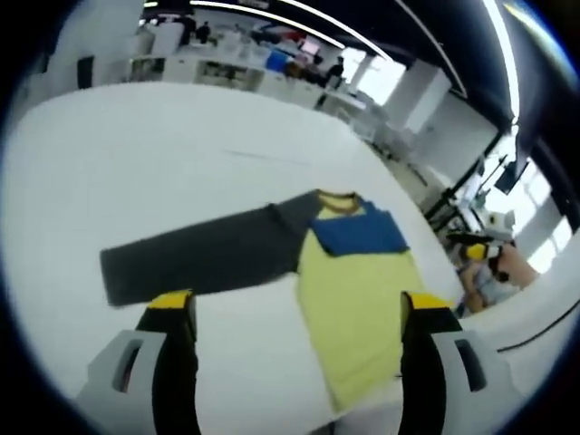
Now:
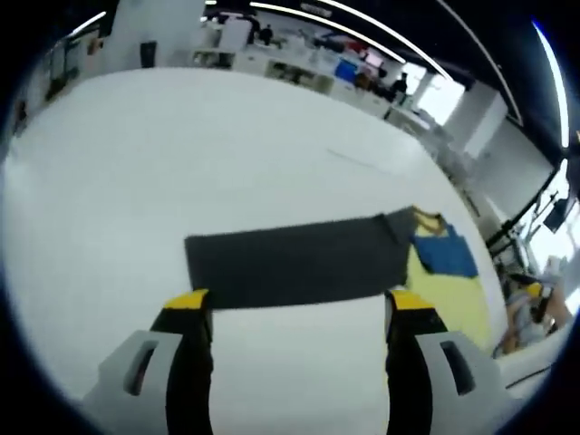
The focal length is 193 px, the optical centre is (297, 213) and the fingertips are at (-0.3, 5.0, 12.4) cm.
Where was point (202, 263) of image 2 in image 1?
[114, 272]
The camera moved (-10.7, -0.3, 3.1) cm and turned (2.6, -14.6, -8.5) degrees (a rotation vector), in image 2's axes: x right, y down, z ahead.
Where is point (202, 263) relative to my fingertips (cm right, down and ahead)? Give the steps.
Match in image 1: (114, 272)
Lens distortion: too large to triangulate
Depth by eye ~ 18.8 cm
Right of the camera ~ -10.4 cm
Down from the camera ~ 5.6 cm
From the fingertips = (right, down, depth) - fingertips = (-10.4, 5.6, 18.8) - (-0.3, 5.0, 12.4) = (-10.1, 0.6, 6.4) cm
Between the fingers? no
